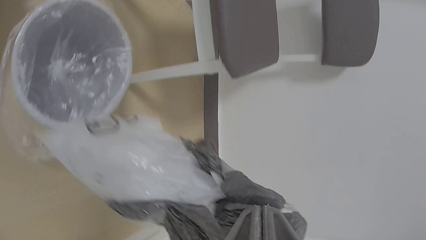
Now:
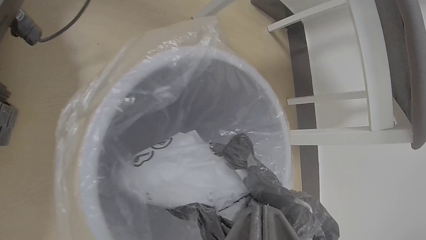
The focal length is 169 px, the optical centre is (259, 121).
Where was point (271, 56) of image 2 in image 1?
[182, 21]
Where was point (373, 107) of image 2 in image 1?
[199, 43]
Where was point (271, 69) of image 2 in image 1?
[177, 31]
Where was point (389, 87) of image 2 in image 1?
[208, 26]
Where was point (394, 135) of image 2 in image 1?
[213, 65]
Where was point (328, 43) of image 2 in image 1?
hidden
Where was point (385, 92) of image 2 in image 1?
[205, 30]
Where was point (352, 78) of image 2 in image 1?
hidden
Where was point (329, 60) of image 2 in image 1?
hidden
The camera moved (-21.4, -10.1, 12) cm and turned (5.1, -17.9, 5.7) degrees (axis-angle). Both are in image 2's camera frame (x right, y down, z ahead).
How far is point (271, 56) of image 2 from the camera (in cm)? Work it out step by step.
Same point in image 1: (182, 21)
Lens distortion: too large to triangulate
Depth: about 66.6 cm
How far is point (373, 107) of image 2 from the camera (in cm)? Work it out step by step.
Same point in image 1: (199, 43)
Lens distortion: too large to triangulate
Depth: about 23.8 cm
